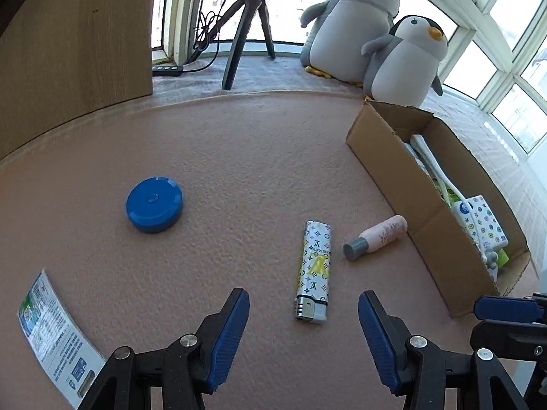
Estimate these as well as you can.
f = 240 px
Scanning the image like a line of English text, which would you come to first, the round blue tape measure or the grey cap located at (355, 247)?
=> the round blue tape measure
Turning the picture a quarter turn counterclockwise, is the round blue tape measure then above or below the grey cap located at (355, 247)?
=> below
